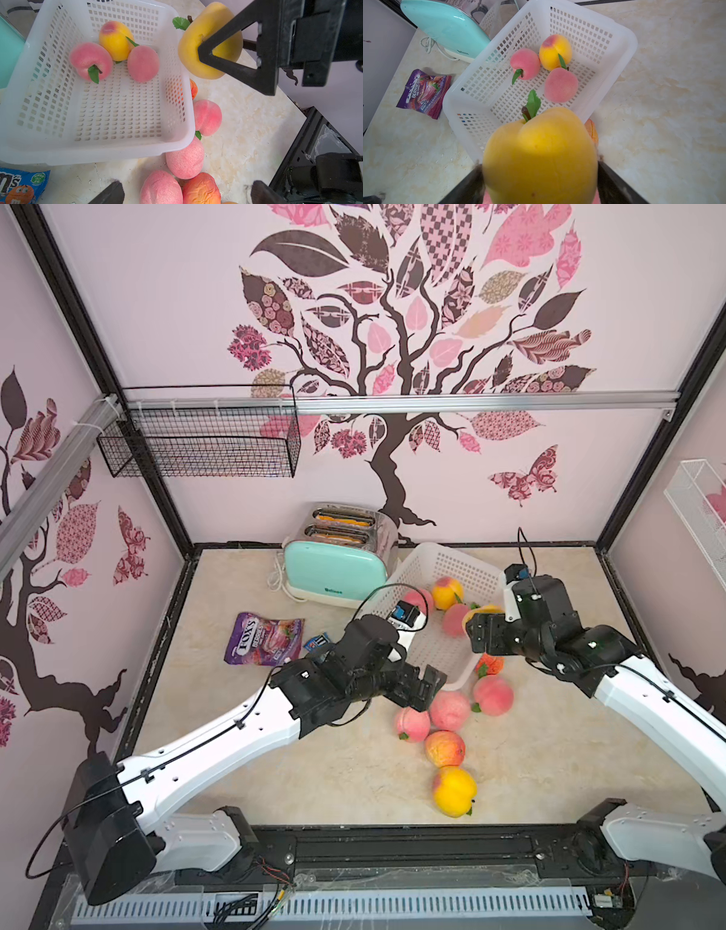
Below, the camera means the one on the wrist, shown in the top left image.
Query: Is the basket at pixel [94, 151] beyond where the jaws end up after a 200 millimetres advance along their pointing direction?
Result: No
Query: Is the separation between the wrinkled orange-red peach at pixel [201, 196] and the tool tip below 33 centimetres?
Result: Yes
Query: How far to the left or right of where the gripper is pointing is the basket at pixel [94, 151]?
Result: 4.9 inches left
